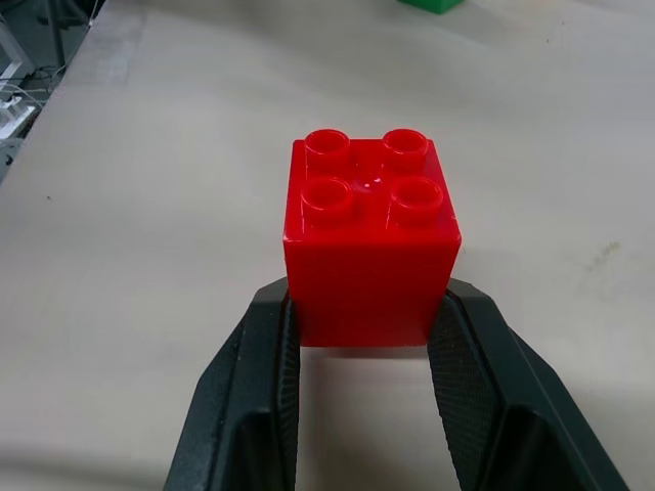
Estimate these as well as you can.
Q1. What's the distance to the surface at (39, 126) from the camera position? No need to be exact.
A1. About 17 cm from the camera.

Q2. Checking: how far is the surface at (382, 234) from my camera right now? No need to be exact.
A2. The surface at (382, 234) sits about 7 cm away.

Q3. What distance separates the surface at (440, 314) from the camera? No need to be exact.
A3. It's roughly 8 cm from the lens.

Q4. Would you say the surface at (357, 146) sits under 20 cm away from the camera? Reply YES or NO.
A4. YES

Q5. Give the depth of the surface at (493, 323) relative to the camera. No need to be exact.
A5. Estimated at 7 cm.

